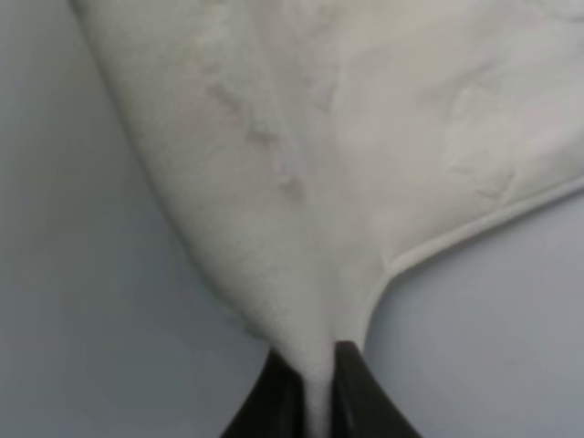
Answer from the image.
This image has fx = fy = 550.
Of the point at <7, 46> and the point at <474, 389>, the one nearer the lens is the point at <7, 46>.
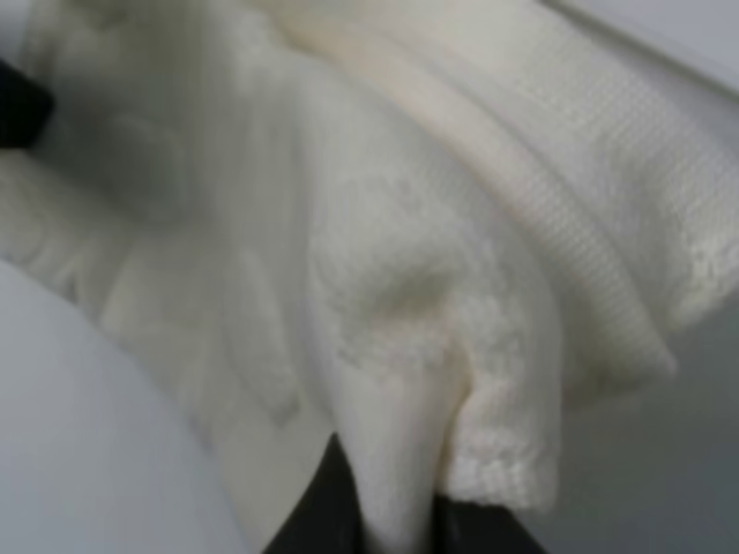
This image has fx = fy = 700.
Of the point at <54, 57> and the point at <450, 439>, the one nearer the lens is the point at <450, 439>.
